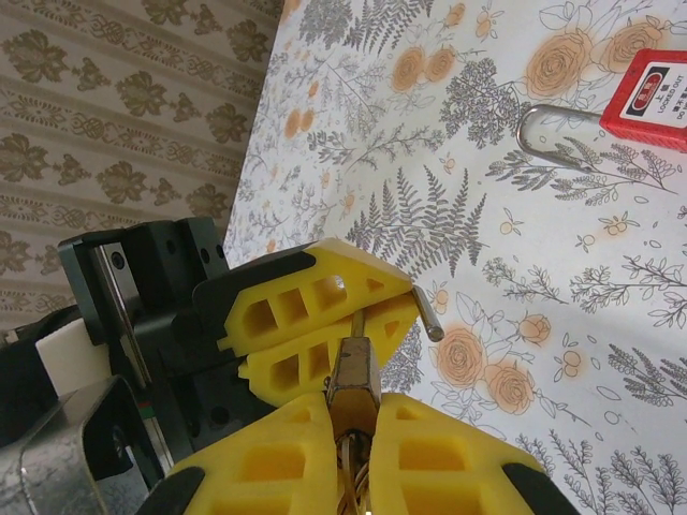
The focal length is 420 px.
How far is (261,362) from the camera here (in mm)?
132

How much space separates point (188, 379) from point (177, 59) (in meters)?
0.667

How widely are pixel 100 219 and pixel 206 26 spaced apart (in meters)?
0.353

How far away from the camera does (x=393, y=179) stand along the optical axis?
36.5cm

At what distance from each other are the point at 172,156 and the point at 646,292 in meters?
0.681

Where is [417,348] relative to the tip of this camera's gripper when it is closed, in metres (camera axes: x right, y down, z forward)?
(0.051, 0.032, 0.219)

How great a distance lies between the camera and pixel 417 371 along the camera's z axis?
30.9 centimetres

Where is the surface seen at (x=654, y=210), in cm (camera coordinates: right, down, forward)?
(15.0, -2.3, 20.2)

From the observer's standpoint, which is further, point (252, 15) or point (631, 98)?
point (252, 15)

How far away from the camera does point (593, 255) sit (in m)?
0.222

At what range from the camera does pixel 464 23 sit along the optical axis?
325 millimetres

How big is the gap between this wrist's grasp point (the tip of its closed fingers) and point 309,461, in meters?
0.029

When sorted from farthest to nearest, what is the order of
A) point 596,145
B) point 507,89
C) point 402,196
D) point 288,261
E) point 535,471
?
point 402,196
point 507,89
point 596,145
point 288,261
point 535,471

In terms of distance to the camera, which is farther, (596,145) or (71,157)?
(71,157)

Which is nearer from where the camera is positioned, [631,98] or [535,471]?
[535,471]

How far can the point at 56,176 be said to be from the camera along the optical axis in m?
0.614

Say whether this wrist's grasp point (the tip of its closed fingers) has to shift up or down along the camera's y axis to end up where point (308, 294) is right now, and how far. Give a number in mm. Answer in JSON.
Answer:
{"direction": "up", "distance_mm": 24}

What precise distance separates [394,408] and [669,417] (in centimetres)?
17.4

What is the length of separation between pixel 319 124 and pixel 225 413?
0.408 meters

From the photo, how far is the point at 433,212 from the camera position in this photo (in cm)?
32.1

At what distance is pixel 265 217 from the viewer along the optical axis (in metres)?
0.571

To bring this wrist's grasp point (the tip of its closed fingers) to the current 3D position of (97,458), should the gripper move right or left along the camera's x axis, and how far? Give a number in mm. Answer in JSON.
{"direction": "left", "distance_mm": 53}

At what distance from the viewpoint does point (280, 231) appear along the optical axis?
1.731ft

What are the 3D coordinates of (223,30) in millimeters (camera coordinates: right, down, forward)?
(-201, -372, 682)

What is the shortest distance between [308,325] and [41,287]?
0.682 metres

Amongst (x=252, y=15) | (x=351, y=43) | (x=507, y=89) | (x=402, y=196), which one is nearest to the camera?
(x=507, y=89)

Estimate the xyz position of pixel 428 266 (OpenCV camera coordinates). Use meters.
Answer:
(0.062, 0.007, 0.316)
